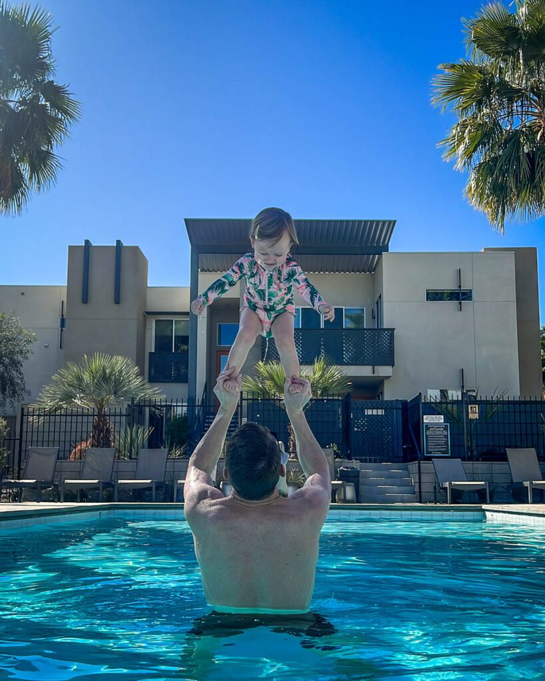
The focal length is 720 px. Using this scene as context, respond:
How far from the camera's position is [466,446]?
15672mm

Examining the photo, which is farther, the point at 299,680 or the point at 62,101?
the point at 62,101

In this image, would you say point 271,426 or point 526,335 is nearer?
point 271,426

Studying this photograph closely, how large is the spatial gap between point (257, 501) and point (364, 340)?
19.1m

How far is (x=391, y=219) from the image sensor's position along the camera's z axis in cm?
2086

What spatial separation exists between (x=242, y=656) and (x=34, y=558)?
4177mm

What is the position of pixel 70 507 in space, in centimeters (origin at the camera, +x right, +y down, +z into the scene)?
(-300, 249, 1066)

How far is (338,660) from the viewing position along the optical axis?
2953 millimetres

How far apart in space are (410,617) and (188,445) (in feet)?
46.1

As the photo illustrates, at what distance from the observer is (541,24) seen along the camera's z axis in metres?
14.2

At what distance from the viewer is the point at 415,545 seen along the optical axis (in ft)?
25.6

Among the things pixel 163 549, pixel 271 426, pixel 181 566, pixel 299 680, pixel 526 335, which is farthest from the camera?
pixel 526 335

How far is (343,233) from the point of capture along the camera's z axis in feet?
70.6

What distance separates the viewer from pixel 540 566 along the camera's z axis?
613 cm

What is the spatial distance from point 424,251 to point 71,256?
484 inches

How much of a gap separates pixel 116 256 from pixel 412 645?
2348cm

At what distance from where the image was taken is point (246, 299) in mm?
4641

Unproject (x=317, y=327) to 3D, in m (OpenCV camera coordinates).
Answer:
(1.50, -0.43, 23.78)

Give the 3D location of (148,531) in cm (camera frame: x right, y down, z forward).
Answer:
(-161, 248, 927)

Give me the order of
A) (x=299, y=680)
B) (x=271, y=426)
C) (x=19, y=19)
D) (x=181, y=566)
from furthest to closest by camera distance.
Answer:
(x=271, y=426) → (x=19, y=19) → (x=181, y=566) → (x=299, y=680)

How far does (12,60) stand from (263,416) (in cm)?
1005

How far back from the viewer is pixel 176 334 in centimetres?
2659

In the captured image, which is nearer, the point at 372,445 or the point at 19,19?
the point at 19,19
